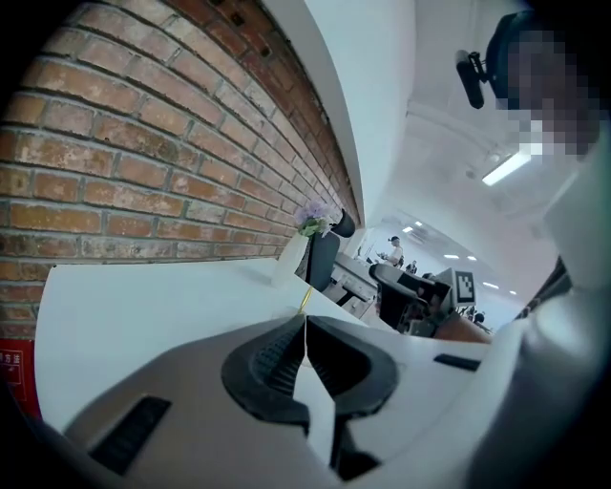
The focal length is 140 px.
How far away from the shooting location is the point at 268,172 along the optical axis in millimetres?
471

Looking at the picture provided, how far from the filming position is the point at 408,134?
70.91 inches

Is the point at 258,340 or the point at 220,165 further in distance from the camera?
the point at 220,165

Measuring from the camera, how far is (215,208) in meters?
0.377

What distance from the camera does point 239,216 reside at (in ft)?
1.526

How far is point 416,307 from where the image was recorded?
0.202 meters

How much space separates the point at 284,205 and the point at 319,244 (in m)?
0.407

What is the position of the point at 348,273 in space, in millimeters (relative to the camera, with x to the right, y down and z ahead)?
(482, 324, 1551)

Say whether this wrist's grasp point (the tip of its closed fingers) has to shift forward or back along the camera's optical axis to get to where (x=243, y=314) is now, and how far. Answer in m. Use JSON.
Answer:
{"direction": "forward", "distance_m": 0.218}

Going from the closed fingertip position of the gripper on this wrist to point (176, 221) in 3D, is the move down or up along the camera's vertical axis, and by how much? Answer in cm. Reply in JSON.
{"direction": "up", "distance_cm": 11.4}

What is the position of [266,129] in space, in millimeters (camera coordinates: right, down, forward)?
(-120, -356, 367)

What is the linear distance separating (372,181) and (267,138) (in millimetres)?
1242

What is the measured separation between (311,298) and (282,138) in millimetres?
614

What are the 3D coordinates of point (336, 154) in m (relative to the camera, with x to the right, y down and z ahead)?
(0.183, -0.539, 0.766)

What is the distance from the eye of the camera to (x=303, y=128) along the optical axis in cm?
47.2

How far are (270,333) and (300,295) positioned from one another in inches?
19.30

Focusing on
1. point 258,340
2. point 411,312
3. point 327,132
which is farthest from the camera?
point 327,132

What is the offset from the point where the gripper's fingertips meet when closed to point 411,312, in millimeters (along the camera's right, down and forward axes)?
(181, 68, 98)

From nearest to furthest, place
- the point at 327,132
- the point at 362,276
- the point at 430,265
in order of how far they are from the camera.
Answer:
the point at 327,132, the point at 362,276, the point at 430,265

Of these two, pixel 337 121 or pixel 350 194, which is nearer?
pixel 337 121

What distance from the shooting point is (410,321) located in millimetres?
209

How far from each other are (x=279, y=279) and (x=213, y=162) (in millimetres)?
417

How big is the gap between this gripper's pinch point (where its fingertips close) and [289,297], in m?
0.421

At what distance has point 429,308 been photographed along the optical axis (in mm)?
187

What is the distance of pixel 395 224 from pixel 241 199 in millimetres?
4903

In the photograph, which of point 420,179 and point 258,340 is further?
point 420,179

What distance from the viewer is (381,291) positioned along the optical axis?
23.1cm
